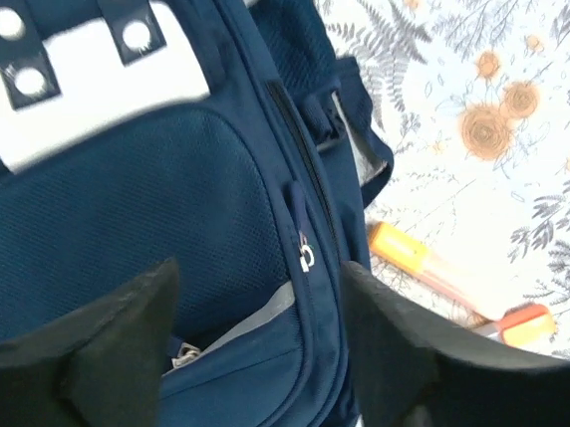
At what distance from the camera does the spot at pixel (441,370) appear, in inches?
2.5 inches

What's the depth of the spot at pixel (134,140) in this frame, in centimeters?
19.9 centimeters

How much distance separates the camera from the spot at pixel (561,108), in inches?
14.1 inches

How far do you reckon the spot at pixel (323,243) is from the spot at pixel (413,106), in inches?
6.9 inches

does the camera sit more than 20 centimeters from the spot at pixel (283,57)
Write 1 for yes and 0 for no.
1

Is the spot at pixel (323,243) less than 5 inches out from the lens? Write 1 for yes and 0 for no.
0

